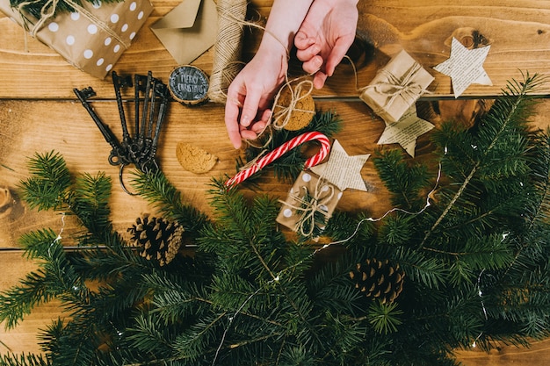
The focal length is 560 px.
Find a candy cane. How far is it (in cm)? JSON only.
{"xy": [281, 152], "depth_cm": 69.4}
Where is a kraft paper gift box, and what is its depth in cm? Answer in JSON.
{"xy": [396, 87], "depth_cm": 70.5}
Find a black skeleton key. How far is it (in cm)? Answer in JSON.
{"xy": [158, 125], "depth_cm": 73.1}
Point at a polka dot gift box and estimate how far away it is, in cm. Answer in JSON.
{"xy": [309, 204], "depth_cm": 69.3}
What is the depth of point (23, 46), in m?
0.751
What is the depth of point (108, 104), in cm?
75.8
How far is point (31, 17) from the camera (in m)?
0.658
